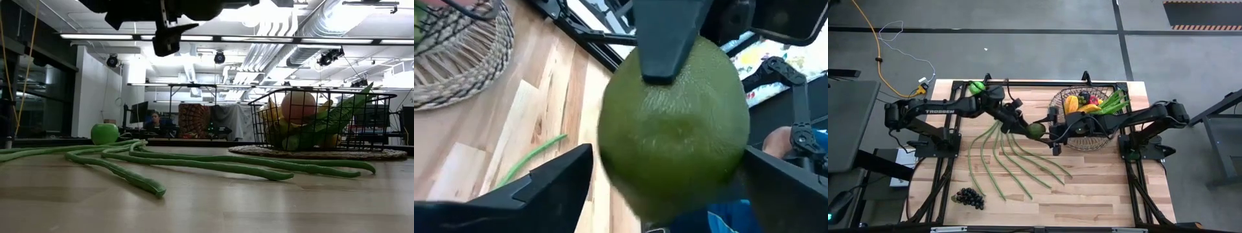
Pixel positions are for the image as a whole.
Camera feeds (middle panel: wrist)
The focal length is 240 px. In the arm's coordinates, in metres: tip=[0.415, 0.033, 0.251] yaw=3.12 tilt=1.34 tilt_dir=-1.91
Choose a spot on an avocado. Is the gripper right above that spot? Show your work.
Avocado: at (673, 136)
Where the gripper would land: (670, 156)
Offset right in the picture ≈ -0.024 m
Offset up in the picture ≈ -0.014 m (as if seen from straight overhead; perspective puts the point's pixel above the landing spot)
Picture right, in the arm's axes = (cos(yaw), sin(yaw)) = (cos(3.12), sin(3.12)) = (-1.000, 0.022)
Picture up, in the arm's axes = (-sin(yaw), cos(yaw)) = (-0.022, -1.000)
Move = offset right × picture right + offset up × picture up = -0.024 × (-1.000, 0.022) + (-0.014) × (-0.022, -1.000) = (0.024, 0.013) m
Target = tip + move = (0.415, 0.033) + (0.024, 0.013) = (0.439, 0.046) m
Distance to move = √(0.024² + 0.013²) = 0.027 m
Lined up (within 0.02 m)? 0.027 ≥ 0.02, so no
